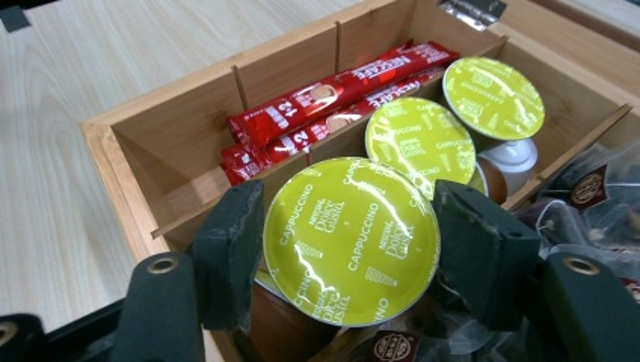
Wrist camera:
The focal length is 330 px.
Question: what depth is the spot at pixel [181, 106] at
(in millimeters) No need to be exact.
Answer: About 172 millimetres from the camera.

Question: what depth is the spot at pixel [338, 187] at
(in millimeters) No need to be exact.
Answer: About 92 millimetres from the camera.

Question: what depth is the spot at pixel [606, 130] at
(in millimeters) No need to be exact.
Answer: About 153 millimetres from the camera.

